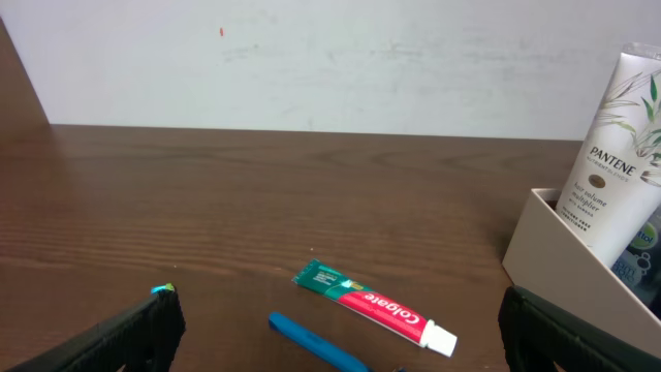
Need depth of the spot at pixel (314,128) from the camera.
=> ~61.5 cm
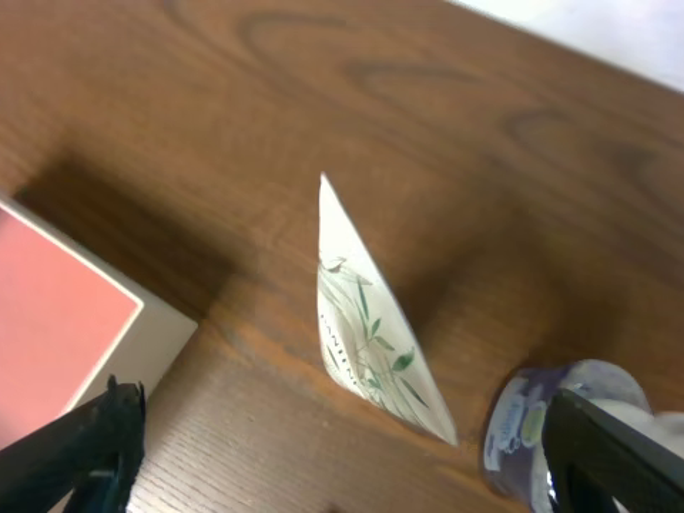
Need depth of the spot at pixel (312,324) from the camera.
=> ~32.6 cm
